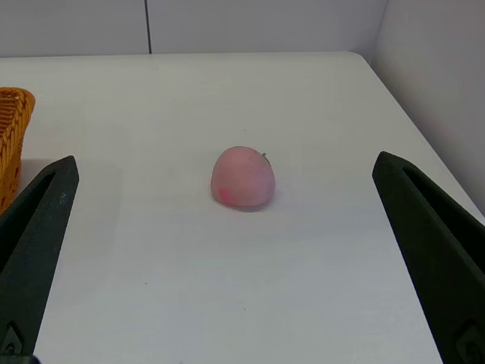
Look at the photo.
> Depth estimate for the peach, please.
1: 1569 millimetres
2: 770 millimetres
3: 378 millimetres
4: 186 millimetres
3
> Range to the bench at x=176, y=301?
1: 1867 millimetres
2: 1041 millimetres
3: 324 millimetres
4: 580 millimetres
3
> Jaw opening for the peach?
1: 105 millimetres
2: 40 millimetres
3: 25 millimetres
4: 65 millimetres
4
